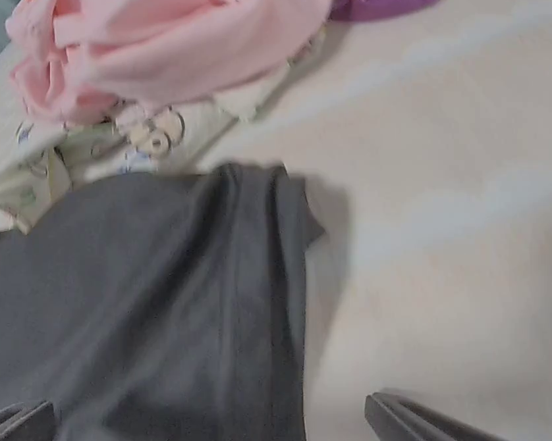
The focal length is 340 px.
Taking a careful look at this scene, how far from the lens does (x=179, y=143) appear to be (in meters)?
0.16

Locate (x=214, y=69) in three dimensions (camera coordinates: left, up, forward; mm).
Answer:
(26, 69, 147)

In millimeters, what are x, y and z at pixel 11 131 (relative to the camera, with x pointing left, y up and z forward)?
(373, 135, 390)

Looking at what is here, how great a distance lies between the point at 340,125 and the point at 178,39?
0.256ft

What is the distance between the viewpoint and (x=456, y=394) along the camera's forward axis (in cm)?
9.1

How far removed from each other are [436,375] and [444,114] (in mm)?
95

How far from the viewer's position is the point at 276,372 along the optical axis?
100 mm

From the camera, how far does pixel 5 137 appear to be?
0.40m

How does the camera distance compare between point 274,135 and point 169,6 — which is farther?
point 274,135

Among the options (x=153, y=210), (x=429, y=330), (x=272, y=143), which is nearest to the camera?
(x=429, y=330)

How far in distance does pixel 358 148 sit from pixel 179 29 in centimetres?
8.9

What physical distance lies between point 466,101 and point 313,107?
0.07m

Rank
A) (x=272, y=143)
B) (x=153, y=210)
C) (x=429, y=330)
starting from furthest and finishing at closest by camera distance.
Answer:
(x=272, y=143) > (x=153, y=210) > (x=429, y=330)

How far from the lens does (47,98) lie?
0.541 feet

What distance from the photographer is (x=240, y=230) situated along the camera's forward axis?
11.1cm

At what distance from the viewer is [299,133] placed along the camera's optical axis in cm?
15.7

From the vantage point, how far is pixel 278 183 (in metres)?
0.12

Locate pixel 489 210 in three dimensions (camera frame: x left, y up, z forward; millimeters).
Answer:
(-72, 4, 109)

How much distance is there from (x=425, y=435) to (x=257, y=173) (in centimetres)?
9.3

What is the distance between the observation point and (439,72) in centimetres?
13.9

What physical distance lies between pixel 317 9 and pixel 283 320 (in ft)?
0.46

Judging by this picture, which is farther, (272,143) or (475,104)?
(272,143)

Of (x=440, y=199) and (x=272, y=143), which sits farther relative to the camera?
(x=272, y=143)
